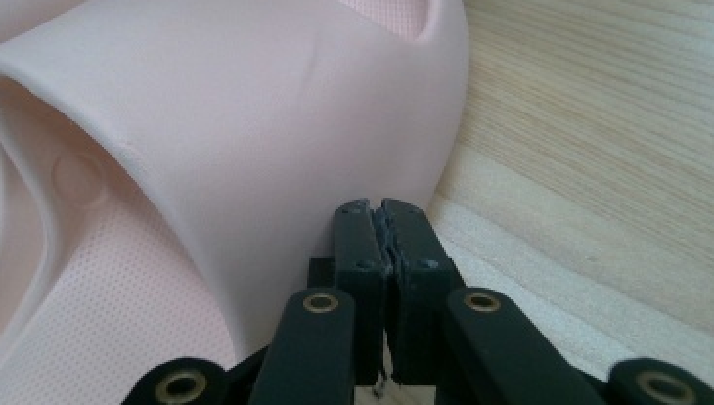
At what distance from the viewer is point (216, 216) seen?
0.07m

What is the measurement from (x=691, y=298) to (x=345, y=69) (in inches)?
4.29

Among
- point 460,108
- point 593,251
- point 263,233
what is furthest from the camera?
point 460,108

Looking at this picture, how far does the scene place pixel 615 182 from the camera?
0.432ft

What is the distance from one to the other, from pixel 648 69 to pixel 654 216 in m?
0.05

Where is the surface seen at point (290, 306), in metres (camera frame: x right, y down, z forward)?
(-0.011, 0.017, 0.069)

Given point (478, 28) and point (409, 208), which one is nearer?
point (409, 208)

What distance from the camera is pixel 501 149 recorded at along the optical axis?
0.14 meters

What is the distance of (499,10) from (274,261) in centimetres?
13.8

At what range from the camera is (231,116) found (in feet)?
0.31

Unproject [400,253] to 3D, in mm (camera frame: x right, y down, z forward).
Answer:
(8, 10, 80)

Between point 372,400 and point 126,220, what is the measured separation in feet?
0.33

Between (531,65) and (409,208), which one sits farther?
(531,65)

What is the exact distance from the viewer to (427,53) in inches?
4.55

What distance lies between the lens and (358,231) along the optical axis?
0.09 m

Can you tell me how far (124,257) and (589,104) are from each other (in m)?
0.16

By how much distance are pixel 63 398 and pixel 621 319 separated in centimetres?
16.9

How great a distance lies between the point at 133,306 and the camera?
137 mm

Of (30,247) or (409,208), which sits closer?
(409,208)

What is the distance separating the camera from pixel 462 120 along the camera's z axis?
0.15 m

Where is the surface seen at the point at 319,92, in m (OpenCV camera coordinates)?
(-0.009, -0.027, 0.104)

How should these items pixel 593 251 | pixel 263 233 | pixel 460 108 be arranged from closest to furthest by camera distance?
pixel 263 233, pixel 593 251, pixel 460 108

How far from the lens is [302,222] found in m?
0.09
